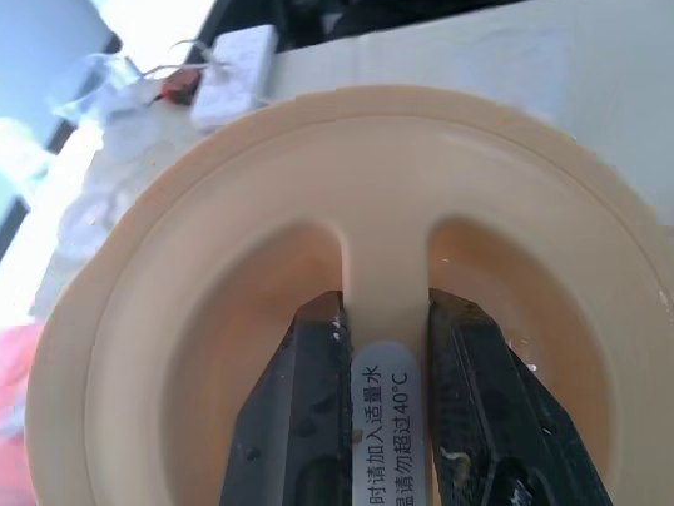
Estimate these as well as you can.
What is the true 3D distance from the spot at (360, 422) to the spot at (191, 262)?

43 mm

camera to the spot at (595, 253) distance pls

96 mm

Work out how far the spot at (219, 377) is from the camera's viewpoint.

99 mm

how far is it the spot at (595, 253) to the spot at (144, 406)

90 mm

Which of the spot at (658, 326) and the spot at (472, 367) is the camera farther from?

the spot at (658, 326)

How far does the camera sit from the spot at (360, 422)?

81 mm

